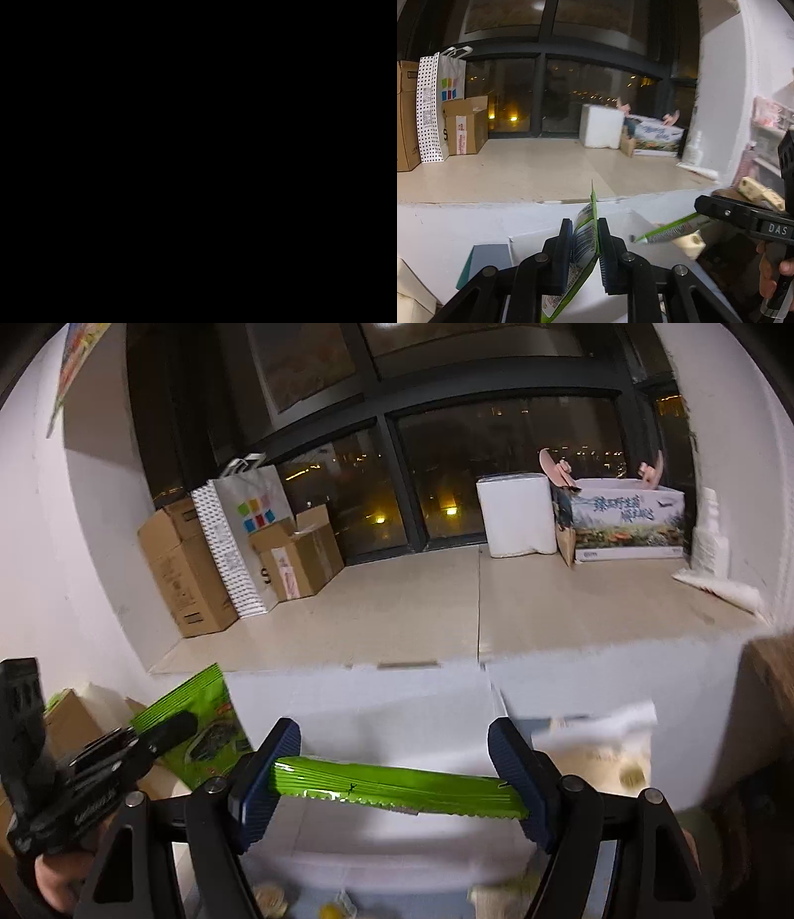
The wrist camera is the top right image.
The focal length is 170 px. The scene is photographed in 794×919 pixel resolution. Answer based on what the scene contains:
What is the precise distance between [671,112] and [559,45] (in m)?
0.734

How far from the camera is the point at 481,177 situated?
0.403 meters

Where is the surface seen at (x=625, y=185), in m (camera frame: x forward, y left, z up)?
(0.489, -0.085, -0.067)

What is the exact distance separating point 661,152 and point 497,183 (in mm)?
724

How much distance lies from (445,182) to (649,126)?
0.788 m

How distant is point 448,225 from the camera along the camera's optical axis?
286 mm

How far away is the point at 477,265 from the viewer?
0.902 feet

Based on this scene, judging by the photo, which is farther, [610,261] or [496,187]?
[496,187]

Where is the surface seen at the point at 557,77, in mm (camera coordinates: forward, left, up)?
(775, 183, 418)

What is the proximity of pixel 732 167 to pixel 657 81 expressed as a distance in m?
0.652

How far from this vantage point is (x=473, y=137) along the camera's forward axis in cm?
51.7

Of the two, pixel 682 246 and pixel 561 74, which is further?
pixel 561 74

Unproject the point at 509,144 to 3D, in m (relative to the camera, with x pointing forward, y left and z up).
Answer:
(0.673, 0.362, 0.077)

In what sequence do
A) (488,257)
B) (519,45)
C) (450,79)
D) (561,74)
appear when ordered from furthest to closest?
(561,74) → (519,45) → (450,79) → (488,257)

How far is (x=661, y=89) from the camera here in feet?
3.133

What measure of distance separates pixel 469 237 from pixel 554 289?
16.25 inches

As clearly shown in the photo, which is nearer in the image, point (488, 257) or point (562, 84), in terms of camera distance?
point (488, 257)

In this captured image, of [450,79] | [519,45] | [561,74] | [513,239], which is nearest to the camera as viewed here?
[513,239]

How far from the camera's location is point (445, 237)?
29.0cm

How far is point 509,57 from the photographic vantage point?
646mm

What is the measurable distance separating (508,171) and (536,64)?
1.793 ft

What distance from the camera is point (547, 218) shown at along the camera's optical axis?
0.373 m

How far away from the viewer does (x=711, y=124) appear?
0.675m
